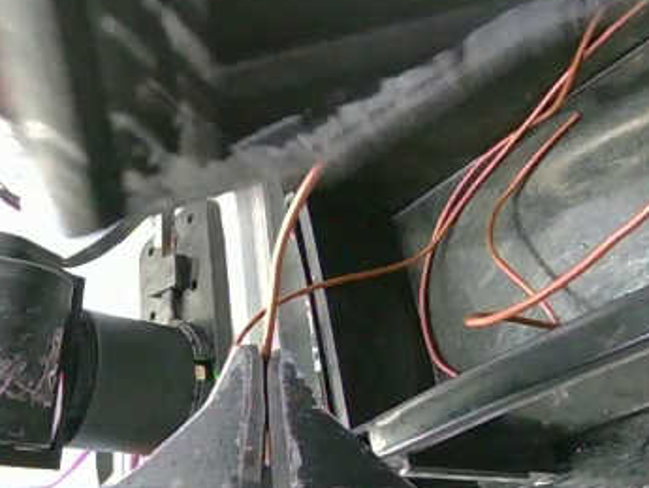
<question>Judging by depth only, is pixel column 533, row 245 nearer to the viewer than pixel column 76, row 311? True or false?</question>
<answer>true</answer>
<question>Judging by depth only, is pixel column 597, row 89 nearer to the viewer than pixel column 209, row 259? True or false?</question>
<answer>true</answer>
<question>Judging by depth only, is pixel column 264, row 409 nearer to the viewer than pixel column 644, row 183? True or false?</question>
<answer>true</answer>
<question>Measure how far pixel column 644, row 183 and pixel column 76, row 311 are from each other. Measure in mm. Answer in a sentence.</question>
<answer>The real-world distance between pixel column 644, row 183 and pixel column 76, row 311 is approximately 210 mm.</answer>
